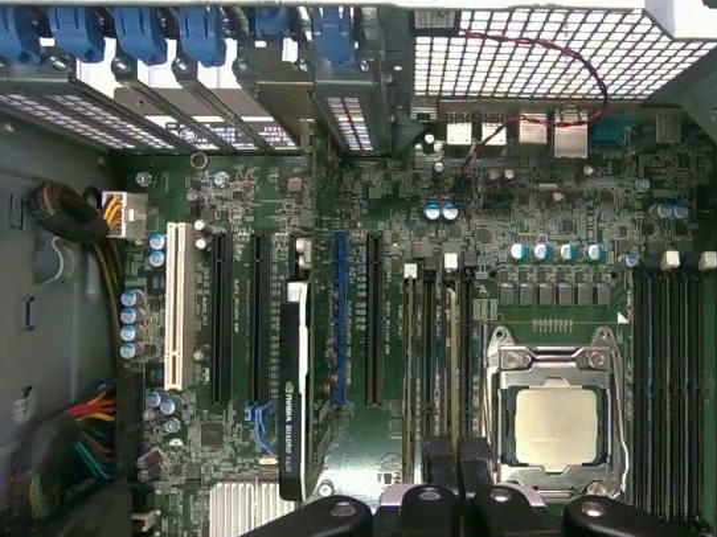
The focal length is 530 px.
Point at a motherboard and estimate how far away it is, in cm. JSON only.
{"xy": [315, 380], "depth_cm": 21.4}
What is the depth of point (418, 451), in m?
0.277
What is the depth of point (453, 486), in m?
0.130
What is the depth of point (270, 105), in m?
0.196
